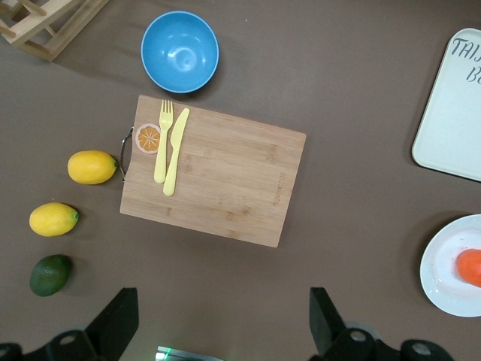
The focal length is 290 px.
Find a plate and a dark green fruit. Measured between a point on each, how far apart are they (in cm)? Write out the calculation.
Plate: at (443, 274), depth ≈ 61.4 cm
Dark green fruit: at (50, 274), depth ≈ 56.2 cm
Difference in the image plane ≈ 80.2 cm
Depth difference = 61.4 - 56.2 = 5.2 cm
Total distance = √(difference in the image plane² + depth difference²) = √(80.2² + 5.2²) = 80.4 cm
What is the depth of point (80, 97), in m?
0.560
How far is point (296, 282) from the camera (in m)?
0.621
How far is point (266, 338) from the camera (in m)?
0.641
